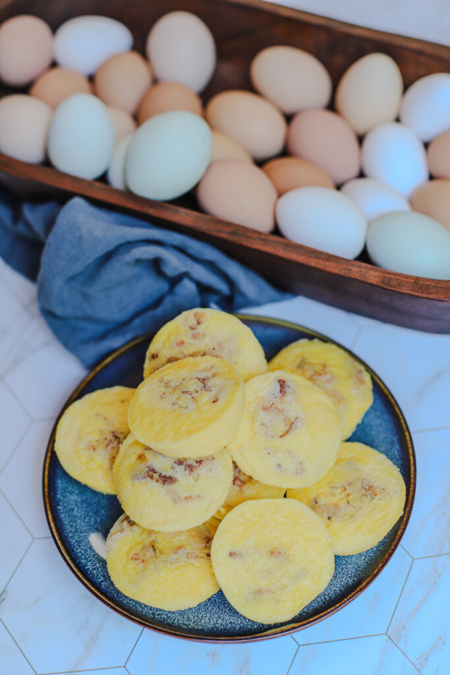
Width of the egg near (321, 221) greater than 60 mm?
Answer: No.
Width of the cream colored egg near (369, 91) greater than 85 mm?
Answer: No.
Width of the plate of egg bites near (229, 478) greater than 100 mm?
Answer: Yes.
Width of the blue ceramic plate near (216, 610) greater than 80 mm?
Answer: Yes.
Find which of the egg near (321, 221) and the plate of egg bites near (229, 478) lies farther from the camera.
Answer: The egg.
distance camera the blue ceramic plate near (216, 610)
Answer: 41.7 cm.
